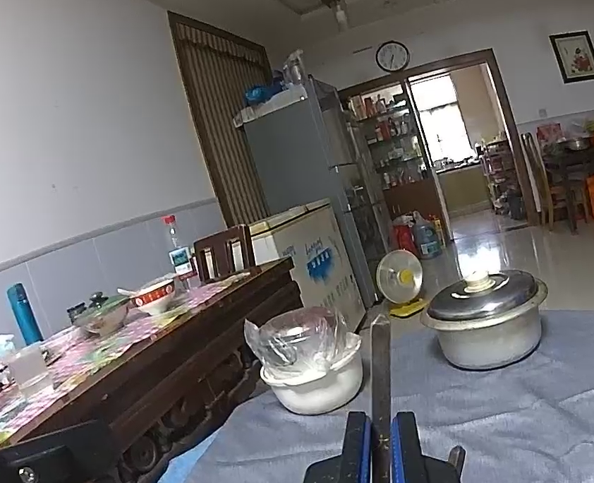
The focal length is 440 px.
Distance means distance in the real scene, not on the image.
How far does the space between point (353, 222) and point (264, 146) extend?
0.92 meters

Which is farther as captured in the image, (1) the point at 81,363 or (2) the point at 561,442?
(1) the point at 81,363

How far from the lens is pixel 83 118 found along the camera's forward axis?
6.409 feet

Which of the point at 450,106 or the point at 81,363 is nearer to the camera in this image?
the point at 81,363

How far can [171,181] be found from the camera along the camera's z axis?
98.61 inches

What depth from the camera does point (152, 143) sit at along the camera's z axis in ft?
7.91

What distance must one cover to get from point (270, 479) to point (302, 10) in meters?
4.32

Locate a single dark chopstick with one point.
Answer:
[382,371]

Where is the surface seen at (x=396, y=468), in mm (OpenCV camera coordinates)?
(22, 53, 89)

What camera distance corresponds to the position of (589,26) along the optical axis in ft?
11.81

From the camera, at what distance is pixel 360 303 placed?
9.852 ft

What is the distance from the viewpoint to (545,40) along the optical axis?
3858mm

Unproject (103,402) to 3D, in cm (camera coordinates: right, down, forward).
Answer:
(-30.1, 22.5, 57.6)

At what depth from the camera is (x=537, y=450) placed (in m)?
0.39

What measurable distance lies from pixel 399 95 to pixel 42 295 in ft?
14.01

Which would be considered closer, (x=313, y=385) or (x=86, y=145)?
(x=313, y=385)

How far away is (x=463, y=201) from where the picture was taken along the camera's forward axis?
16.111 feet

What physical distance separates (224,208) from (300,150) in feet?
2.44
